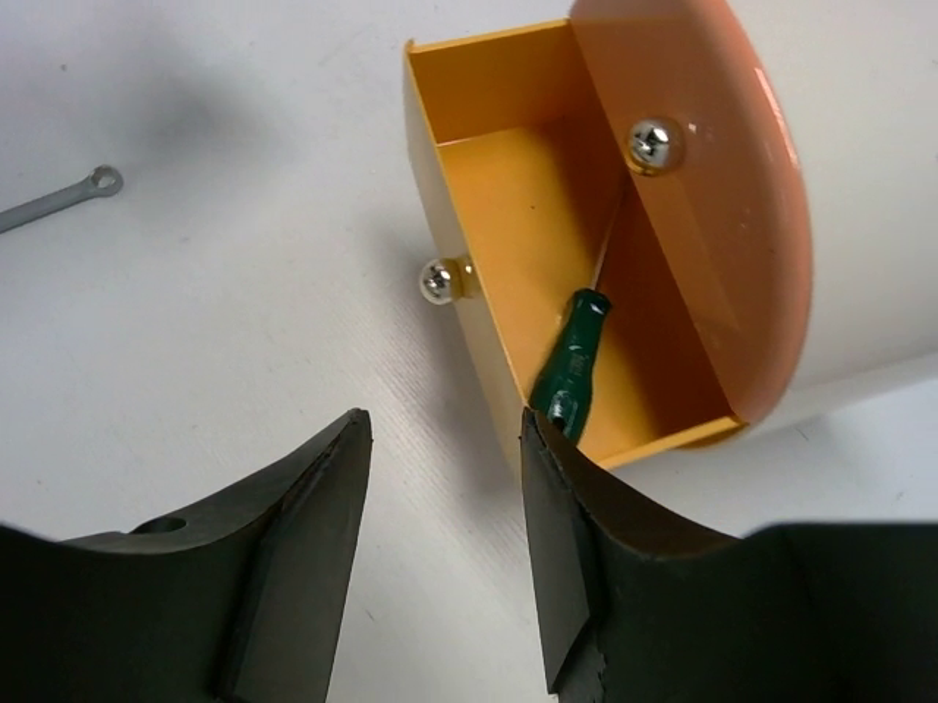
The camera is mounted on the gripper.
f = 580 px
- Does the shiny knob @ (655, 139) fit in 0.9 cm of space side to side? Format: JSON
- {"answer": false}
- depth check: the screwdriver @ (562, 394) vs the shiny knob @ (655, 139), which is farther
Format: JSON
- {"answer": "screwdriver"}
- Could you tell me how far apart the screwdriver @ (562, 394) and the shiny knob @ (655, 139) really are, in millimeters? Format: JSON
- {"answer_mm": 119}
